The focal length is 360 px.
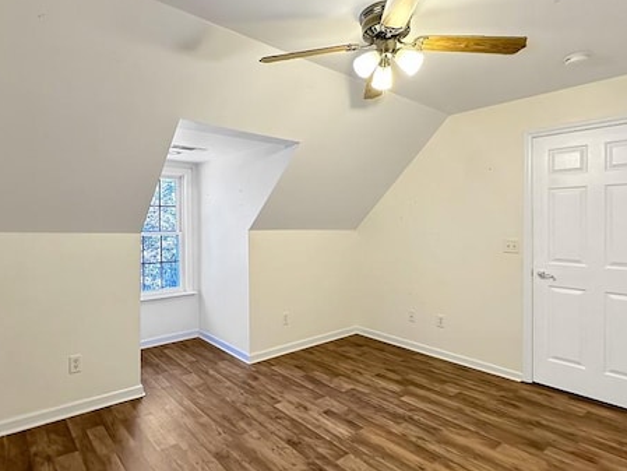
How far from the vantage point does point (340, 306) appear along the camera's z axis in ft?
14.5

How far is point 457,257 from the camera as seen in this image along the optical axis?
3709 mm

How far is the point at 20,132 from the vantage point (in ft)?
6.17

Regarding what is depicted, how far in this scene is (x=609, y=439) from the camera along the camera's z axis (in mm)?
2439

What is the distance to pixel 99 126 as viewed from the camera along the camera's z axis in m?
2.09

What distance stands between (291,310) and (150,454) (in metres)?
2.07

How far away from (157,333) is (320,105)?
3098mm

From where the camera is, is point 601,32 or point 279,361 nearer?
point 601,32

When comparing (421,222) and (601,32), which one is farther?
(421,222)

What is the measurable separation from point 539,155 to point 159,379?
377cm

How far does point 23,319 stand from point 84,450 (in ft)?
3.23

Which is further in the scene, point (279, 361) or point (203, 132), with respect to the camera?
point (279, 361)

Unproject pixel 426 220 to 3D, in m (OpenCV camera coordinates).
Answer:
(1.16, -0.15, 3.94)

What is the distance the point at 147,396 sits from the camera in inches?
110

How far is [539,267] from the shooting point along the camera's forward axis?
320 cm

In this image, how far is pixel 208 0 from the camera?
1738 mm

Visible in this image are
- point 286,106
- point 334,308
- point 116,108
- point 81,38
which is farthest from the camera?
point 334,308

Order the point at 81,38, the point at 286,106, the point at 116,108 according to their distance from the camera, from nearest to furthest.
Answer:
1. the point at 81,38
2. the point at 116,108
3. the point at 286,106

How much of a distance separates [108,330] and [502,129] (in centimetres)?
372

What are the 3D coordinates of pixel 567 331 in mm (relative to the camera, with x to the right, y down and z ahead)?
(2020, 784, 3069)

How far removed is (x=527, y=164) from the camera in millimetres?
3241

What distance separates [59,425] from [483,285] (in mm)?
3659

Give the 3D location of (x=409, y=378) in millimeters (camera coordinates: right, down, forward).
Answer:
(852, 1295, 3307)
